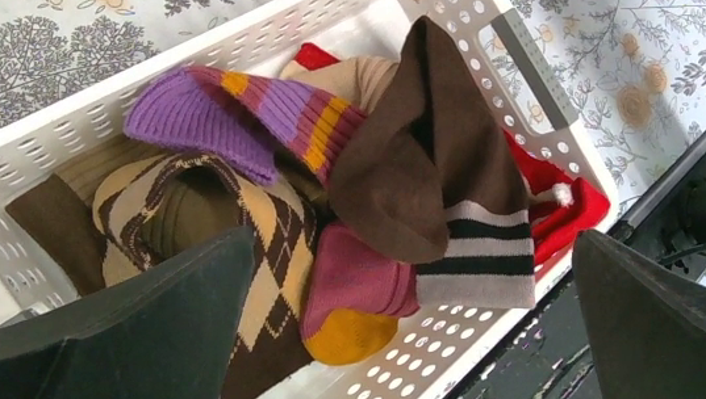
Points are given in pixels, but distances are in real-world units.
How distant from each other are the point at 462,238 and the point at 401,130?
7.0 cm

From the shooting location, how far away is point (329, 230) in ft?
1.043

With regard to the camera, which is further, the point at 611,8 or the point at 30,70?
the point at 611,8

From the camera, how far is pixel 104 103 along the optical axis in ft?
0.850

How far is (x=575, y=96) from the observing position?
441 millimetres

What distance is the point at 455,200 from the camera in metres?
0.319

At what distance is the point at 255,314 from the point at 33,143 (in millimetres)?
124

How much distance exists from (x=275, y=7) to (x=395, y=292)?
0.166 metres

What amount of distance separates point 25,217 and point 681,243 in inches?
18.12

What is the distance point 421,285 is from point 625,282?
21.8 cm

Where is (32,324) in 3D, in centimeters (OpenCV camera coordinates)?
(-4.7, 1.8, 9.0)

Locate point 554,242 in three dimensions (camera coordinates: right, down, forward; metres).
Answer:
(0.113, 0.024, 0.307)

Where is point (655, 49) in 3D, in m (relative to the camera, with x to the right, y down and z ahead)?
(0.276, -0.137, 0.477)

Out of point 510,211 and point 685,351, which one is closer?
point 685,351

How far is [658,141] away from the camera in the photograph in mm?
468

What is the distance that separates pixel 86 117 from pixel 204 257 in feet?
0.571

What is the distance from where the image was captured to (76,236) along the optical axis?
1.011 feet

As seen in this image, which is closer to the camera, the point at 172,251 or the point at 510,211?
the point at 172,251

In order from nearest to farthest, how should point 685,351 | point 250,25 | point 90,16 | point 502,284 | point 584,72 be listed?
point 685,351
point 250,25
point 502,284
point 90,16
point 584,72

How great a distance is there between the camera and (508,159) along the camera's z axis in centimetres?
33.1

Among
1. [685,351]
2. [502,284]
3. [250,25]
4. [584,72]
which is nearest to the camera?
[685,351]

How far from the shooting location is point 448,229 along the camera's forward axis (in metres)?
0.315

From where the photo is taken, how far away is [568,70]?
0.442 metres
